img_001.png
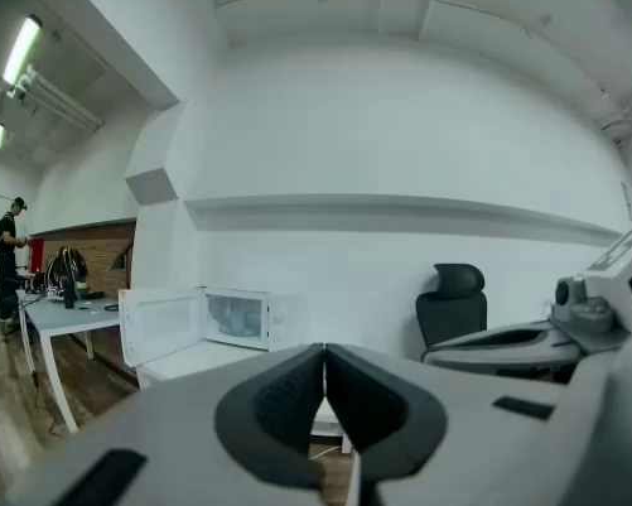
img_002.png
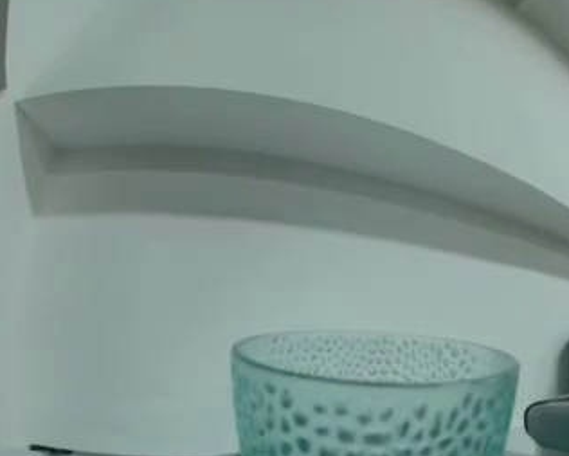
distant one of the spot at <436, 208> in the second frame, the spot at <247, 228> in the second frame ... The spot at <436, 208> in the second frame
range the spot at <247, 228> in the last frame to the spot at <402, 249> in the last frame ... 0.325 metres
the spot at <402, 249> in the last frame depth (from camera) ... 0.561 metres
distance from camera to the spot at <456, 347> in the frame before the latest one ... 0.100 metres
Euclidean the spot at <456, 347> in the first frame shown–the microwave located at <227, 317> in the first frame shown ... 0.896 metres
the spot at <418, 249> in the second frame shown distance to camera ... 0.567 metres
